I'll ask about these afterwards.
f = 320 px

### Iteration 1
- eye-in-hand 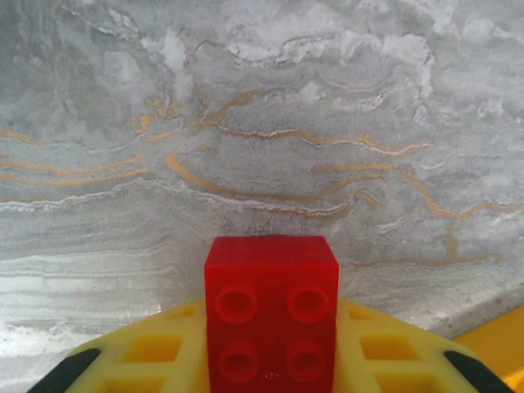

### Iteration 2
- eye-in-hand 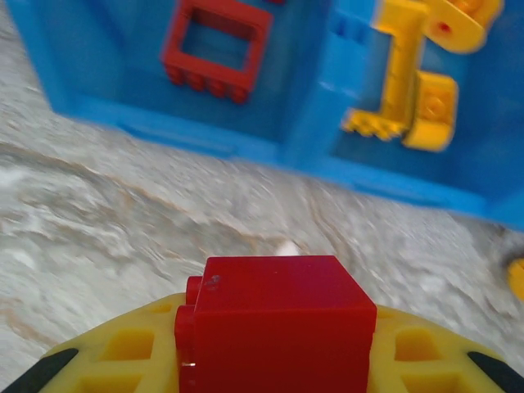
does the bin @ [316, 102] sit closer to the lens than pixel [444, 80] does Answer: Yes.
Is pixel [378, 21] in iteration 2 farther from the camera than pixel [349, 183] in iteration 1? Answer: Yes.
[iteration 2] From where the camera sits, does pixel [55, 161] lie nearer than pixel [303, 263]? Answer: No.
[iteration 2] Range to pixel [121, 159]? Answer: 246 mm.
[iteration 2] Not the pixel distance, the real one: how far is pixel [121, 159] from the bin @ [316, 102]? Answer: 161 mm.
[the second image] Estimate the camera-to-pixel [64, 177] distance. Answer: 240 mm.
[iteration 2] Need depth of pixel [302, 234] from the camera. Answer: 265 mm.
